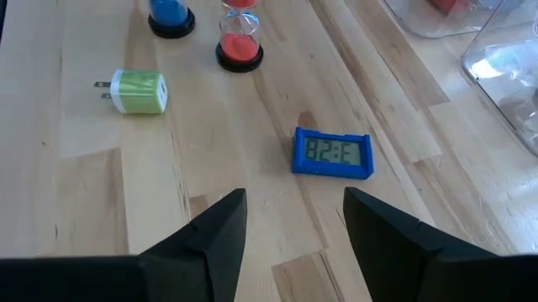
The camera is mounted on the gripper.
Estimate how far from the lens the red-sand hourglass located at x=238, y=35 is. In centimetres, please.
24.0 centimetres
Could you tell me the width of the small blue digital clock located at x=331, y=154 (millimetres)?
34 millimetres
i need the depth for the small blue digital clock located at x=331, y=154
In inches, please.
8.5 inches
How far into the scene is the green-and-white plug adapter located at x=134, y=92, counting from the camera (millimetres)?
208 millimetres
